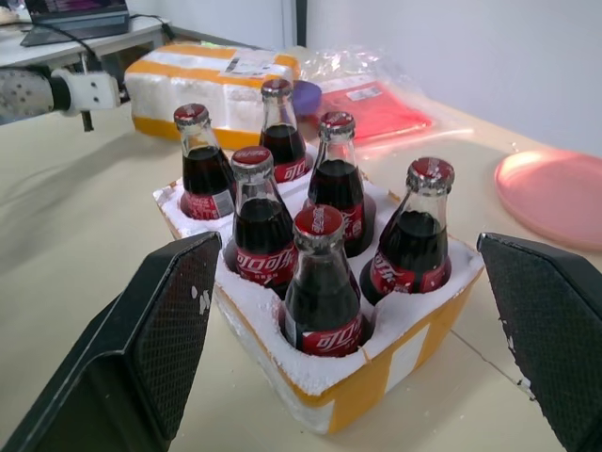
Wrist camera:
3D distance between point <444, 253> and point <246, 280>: 14 cm
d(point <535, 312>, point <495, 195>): 42 cm
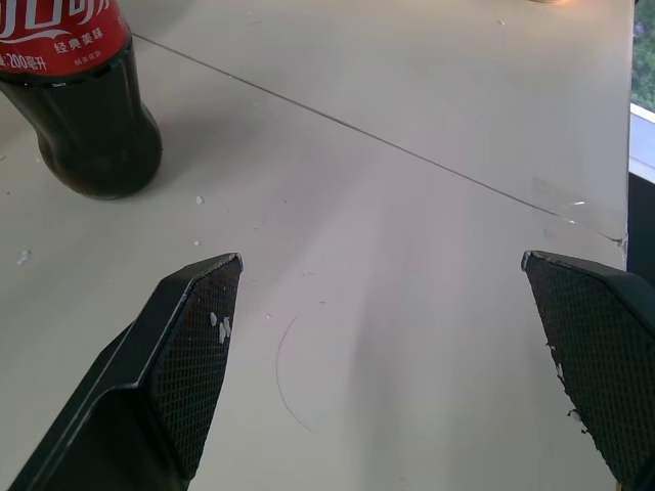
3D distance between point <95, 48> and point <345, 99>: 18 cm
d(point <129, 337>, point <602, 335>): 8 cm
